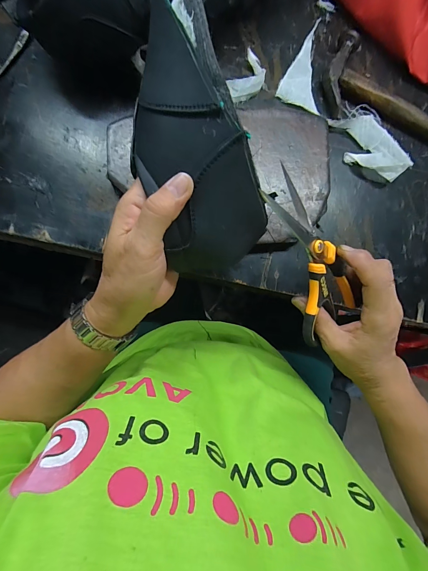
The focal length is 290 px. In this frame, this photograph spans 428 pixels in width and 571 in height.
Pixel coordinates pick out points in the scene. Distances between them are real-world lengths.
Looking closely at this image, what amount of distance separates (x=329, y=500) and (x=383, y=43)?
0.54 metres

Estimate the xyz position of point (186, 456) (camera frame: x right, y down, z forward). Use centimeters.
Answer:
(-1.8, 11.3, 18.9)

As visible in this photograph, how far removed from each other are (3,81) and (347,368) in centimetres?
50.7

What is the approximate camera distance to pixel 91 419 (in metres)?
0.21

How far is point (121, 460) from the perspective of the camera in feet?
0.59

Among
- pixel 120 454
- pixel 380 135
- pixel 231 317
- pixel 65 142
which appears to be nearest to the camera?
pixel 120 454

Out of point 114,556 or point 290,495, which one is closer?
point 114,556

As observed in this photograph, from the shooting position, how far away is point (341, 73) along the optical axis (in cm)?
37.1

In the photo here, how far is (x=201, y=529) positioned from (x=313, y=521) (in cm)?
6.7

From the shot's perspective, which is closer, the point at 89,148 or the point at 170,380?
the point at 170,380

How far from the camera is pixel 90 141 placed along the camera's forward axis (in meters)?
0.35

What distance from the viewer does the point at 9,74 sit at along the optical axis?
0.34 meters

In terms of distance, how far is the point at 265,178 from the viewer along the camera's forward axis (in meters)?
0.36

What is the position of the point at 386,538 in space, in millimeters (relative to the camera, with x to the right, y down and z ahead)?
(106, 155, 176)

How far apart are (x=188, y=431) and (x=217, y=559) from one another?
0.239ft

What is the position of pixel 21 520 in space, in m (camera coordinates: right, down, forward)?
(-0.097, 0.119, 0.145)

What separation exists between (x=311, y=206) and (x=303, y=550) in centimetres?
32.7

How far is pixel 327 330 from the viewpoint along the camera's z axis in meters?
0.28

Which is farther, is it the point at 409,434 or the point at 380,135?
the point at 380,135

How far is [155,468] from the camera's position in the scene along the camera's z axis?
179mm

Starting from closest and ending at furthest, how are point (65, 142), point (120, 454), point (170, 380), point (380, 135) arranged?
point (120, 454) → point (170, 380) → point (65, 142) → point (380, 135)

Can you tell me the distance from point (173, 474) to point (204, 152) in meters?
0.21

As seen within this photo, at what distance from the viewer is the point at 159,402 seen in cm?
22.3
